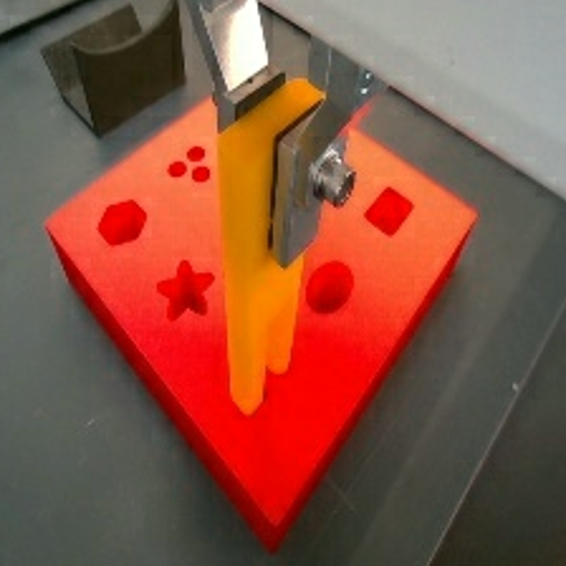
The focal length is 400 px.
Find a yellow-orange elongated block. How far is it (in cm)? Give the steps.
Pixel: (261, 294)
Edge pixels: (237, 404), (272, 98)
Size in the image = sqrt((272 - 237)^2 + (404 - 98)^2) = 308 px
True size ≈ 12.7 cm
Depth = focal length * true size / size in the image = 400 * 12.7 / 308 = 16.5 cm
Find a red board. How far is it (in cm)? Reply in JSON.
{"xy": [147, 266], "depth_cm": 27.1}
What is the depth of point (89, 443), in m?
0.27
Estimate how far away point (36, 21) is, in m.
0.53
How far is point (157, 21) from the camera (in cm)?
40.6
